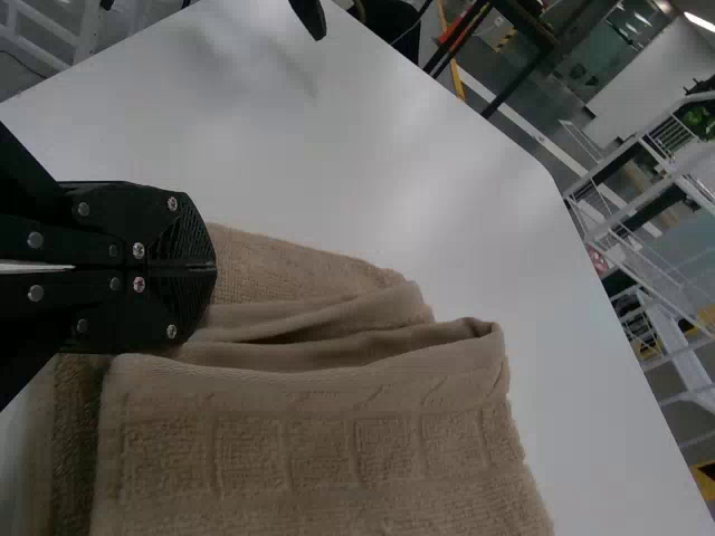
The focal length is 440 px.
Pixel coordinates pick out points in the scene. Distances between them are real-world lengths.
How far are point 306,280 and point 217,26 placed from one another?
319 millimetres

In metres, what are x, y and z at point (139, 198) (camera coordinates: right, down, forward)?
(-0.068, -0.020, 0.133)

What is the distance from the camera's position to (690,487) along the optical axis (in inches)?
15.17

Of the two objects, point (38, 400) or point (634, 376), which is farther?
point (634, 376)

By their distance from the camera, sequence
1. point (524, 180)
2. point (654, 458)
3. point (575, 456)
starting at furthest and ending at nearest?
point (524, 180) > point (654, 458) > point (575, 456)

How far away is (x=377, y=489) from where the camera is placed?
0.173 meters

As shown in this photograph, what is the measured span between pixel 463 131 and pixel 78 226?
2.065 feet

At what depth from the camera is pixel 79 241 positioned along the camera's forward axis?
4.43 inches

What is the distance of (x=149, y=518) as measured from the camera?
0.132 metres

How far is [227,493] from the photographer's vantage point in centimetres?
14.2

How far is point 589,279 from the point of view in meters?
0.578

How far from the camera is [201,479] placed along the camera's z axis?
139 mm

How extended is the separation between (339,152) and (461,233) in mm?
148

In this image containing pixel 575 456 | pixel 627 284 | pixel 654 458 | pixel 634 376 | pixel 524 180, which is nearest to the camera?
pixel 575 456

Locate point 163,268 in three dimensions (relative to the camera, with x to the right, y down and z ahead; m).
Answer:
(-0.065, 0.001, 0.142)

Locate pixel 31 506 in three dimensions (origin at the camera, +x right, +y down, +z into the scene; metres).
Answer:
(-0.099, 0.072, 0.131)

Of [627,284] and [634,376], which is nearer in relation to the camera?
[634,376]

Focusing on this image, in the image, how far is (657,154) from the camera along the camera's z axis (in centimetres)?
131.2

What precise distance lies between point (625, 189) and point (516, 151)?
557.6 centimetres

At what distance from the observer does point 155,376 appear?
14.4 centimetres

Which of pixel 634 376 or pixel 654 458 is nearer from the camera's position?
pixel 654 458

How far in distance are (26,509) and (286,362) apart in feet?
0.318

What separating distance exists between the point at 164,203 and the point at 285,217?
0.160m
